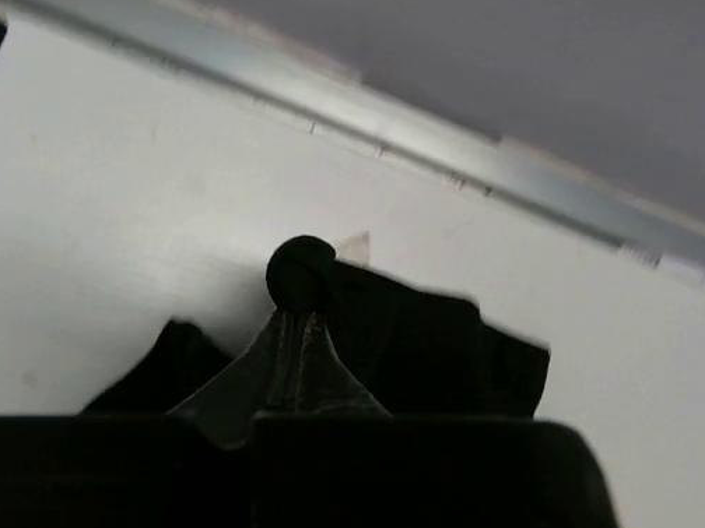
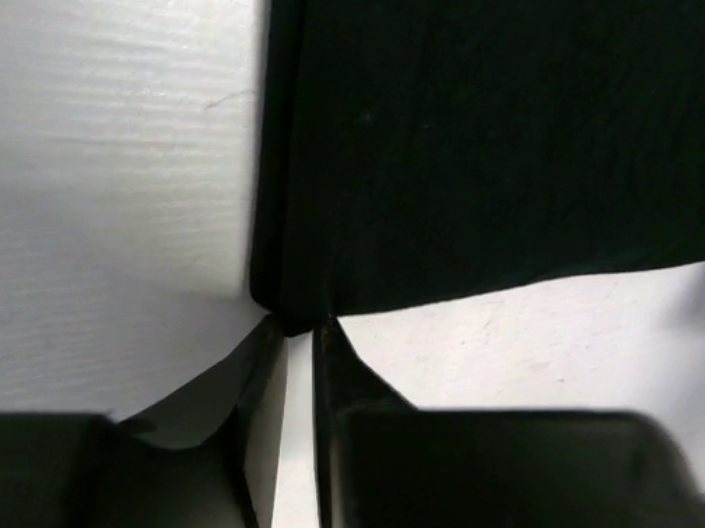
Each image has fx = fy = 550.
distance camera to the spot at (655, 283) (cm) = 25.2
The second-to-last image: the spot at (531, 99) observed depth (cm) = 22.3
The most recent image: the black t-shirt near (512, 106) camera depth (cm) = 15.3
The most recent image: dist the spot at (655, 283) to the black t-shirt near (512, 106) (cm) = 14.4
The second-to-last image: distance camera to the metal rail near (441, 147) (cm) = 23.8
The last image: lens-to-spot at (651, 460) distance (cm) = 3.4
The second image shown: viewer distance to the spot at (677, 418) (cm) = 35.7
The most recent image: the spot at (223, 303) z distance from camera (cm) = 13.5
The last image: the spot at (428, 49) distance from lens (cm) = 13.1
